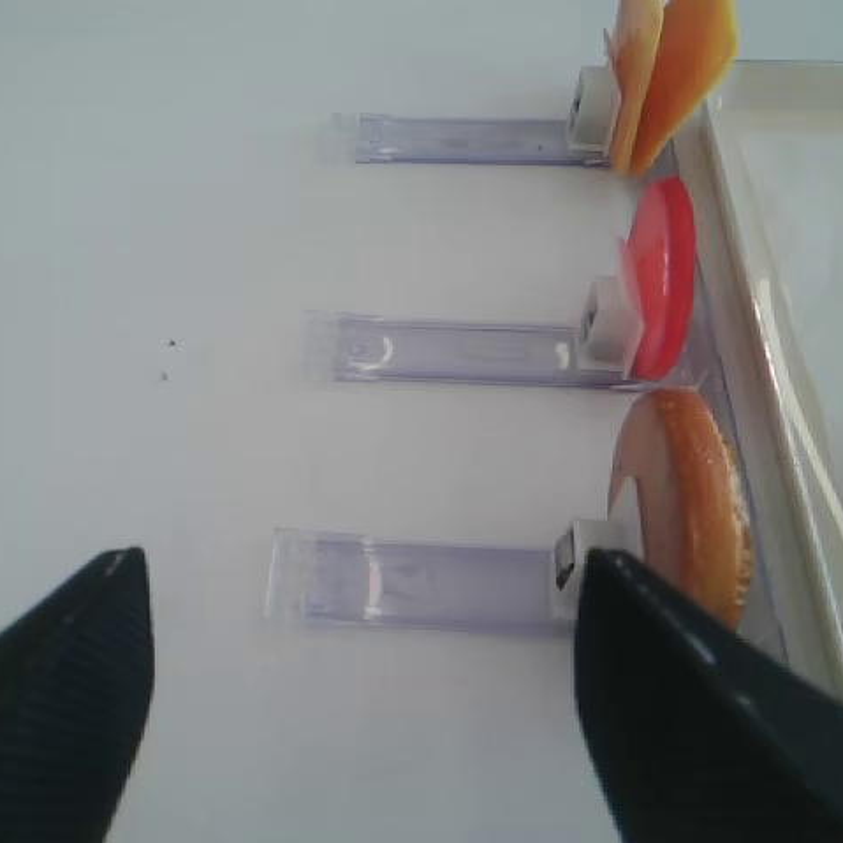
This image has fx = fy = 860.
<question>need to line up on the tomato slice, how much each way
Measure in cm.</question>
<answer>Right by 11.8 centimeters, up by 0.2 centimeters.</answer>
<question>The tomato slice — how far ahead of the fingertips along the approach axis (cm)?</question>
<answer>22.6 centimeters.</answer>
